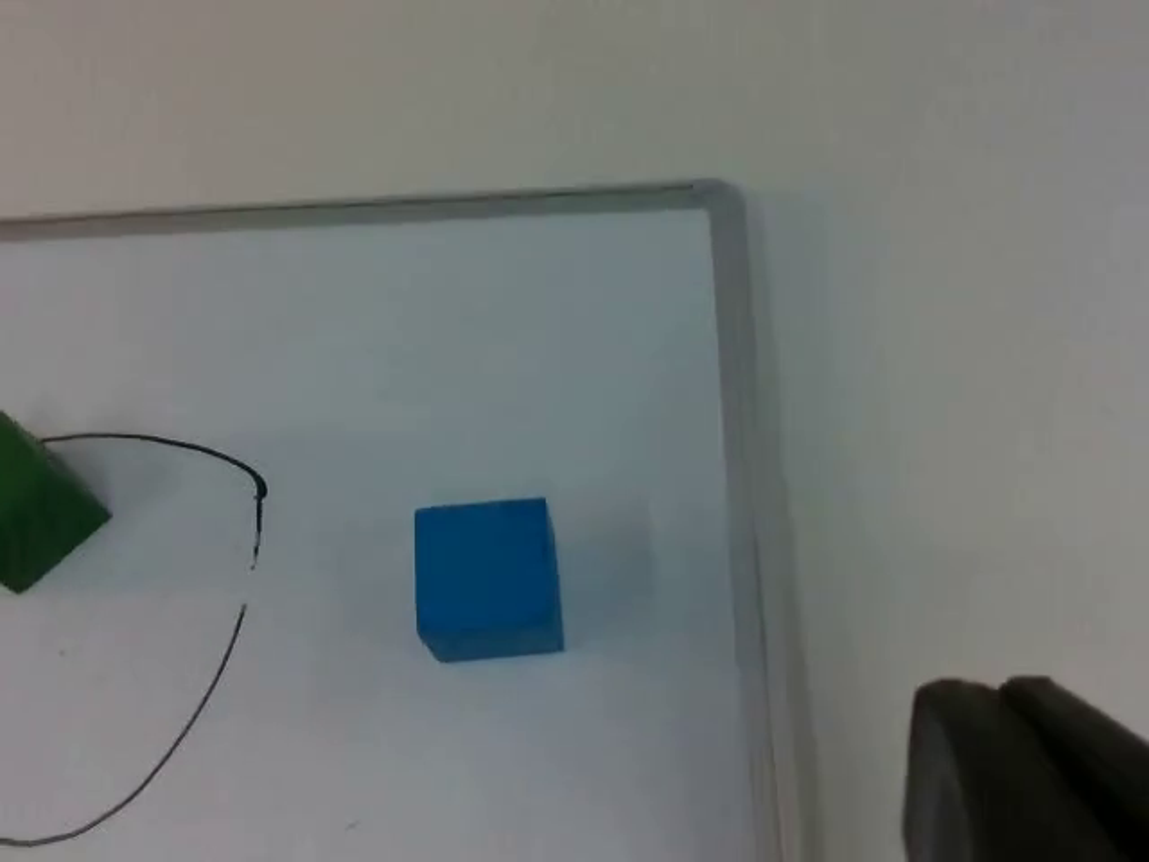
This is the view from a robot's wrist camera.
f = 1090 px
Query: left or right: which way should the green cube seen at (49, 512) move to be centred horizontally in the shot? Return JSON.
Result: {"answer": "right"}
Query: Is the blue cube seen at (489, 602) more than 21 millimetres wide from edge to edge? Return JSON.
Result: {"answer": true}
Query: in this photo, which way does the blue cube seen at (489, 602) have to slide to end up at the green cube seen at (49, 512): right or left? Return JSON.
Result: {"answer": "left"}
